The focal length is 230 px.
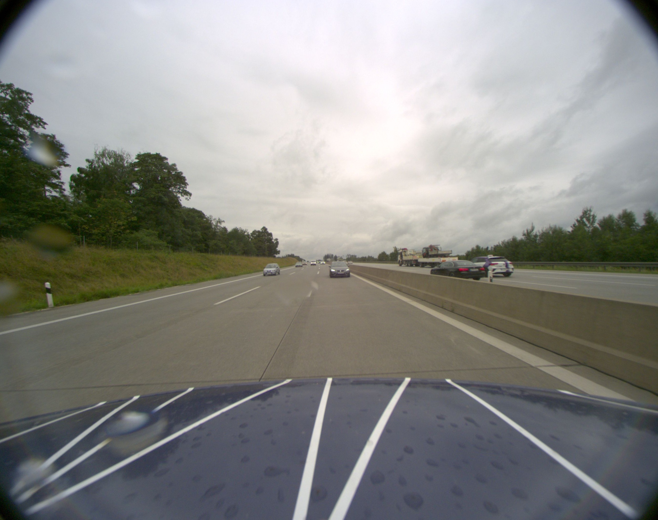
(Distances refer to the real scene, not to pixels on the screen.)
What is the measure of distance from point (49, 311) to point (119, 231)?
33399mm

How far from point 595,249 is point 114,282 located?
74911mm

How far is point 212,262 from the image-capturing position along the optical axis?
37.4 metres

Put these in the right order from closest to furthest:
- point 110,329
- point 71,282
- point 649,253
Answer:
point 110,329 < point 71,282 < point 649,253

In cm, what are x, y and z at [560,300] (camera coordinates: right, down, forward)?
(847, 139, 849)

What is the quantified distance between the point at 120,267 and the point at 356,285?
65.6 ft

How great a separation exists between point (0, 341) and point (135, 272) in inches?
679

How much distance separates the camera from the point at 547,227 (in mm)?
62492

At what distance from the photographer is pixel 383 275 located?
1407 centimetres

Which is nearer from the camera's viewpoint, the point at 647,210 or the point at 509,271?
the point at 509,271

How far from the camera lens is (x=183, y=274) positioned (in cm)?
2581

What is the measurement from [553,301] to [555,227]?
6697 cm

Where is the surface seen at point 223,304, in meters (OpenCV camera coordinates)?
(-4.45, 1.74, 9.65)

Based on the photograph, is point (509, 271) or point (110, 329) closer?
point (110, 329)

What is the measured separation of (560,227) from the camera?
5477 cm

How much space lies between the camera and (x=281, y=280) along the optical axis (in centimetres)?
2074

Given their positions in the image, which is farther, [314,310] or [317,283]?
[317,283]

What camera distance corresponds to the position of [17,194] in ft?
67.4

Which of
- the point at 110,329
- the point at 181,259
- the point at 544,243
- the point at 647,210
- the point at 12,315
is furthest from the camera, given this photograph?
the point at 544,243

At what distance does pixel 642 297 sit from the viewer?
8.41 meters

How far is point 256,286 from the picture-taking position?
16.7 m

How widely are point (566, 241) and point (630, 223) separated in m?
9.92

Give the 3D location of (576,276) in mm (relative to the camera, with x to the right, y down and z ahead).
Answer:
(16662, 975, 15659)
